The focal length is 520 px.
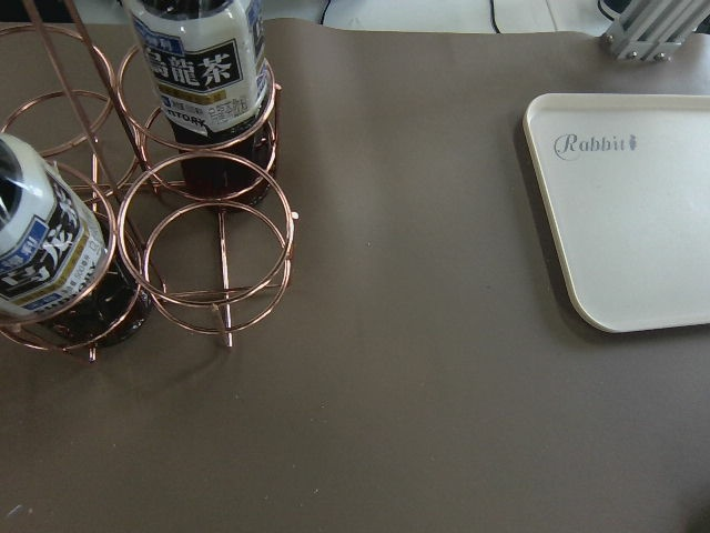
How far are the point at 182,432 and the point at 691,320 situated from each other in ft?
1.35

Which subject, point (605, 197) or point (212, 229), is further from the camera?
point (605, 197)

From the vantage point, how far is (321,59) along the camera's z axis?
18.56 inches

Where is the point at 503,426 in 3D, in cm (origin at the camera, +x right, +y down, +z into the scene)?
(10.7, 11.5, 37.6)

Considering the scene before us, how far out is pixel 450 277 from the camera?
0.41 meters

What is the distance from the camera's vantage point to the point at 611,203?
461mm

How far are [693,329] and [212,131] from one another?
16.12 inches

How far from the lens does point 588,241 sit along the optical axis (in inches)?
17.45

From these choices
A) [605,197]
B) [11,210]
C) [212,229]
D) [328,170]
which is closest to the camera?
[11,210]

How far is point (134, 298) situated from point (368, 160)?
22.0cm

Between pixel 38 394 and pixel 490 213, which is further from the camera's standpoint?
pixel 490 213

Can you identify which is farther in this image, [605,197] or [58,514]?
[605,197]

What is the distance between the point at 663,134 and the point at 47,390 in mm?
568

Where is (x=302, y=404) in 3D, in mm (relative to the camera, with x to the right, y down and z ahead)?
(-37, 94, 360)

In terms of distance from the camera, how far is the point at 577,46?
0.53 meters

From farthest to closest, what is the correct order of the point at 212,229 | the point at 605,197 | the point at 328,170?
1. the point at 605,197
2. the point at 328,170
3. the point at 212,229

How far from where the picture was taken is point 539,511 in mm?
358

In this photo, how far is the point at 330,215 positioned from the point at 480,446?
208 millimetres

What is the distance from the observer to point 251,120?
0.32 m

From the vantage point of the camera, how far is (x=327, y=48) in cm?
47.7

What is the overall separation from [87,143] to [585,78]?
463mm

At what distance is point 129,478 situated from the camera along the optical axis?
0.33 metres

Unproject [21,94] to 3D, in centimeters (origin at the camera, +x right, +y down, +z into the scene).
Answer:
(-26.8, -14.0, 41.3)
